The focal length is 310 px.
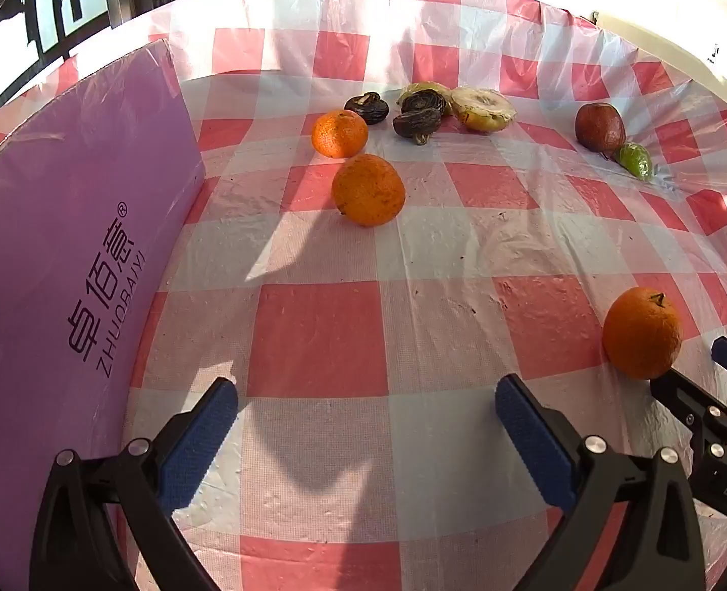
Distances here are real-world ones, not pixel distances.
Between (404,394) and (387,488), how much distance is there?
0.037 metres

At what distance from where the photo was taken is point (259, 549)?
7.8 cm

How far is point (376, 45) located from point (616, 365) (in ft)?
1.135

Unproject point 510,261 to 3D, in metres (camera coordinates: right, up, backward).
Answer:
(0.079, 0.018, -0.153)

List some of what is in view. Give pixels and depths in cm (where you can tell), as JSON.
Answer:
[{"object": "purple box", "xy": [71, 275]}, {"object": "halved pale fruit", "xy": [482, 108], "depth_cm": 22.2}, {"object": "brown fruit", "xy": [600, 126], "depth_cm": 22.3}, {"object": "green lime", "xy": [634, 160]}, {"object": "large orange", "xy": [642, 333]}]

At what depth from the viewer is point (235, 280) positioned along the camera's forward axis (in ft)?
0.487

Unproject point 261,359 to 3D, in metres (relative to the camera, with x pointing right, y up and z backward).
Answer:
(-0.042, -0.027, -0.123)

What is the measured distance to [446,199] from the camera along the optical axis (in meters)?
0.184

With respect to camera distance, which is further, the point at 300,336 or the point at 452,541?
the point at 300,336

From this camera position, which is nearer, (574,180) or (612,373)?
(612,373)

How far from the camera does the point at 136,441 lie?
2.42 inches

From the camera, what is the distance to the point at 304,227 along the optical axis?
0.170m

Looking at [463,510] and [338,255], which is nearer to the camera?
[463,510]

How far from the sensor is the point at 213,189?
0.200 m

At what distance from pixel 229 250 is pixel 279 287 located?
0.044 m

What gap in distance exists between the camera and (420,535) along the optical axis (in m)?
0.082

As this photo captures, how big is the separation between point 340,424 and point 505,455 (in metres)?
0.064

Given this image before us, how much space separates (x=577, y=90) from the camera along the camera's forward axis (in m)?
0.267
